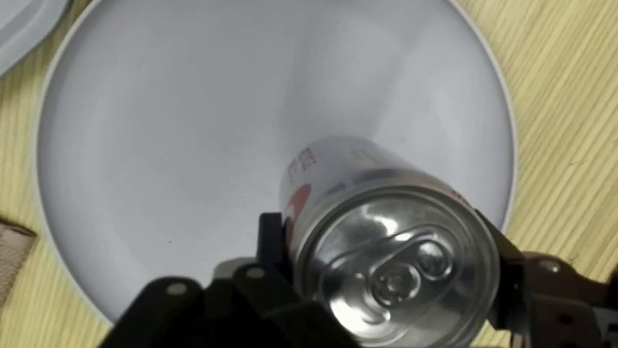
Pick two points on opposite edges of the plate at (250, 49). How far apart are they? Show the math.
Actual size ≈ 24.9 cm
Opposite edges: (36, 160), (489, 49)
Size in the image = √((489 − 36)² + (160 − 49)²) = 466 px
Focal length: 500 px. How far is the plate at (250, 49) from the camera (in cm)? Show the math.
Depth = focal length × actual size / size in the image = 500 × 24.9 / 466 = 26.7 cm
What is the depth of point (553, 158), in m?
0.294
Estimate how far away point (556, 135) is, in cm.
29.0
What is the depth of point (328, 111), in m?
0.279
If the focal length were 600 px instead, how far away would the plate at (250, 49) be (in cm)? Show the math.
Depth = focal length × actual size / size in the image = 600 × 24.9 / 466 = 32.1 cm
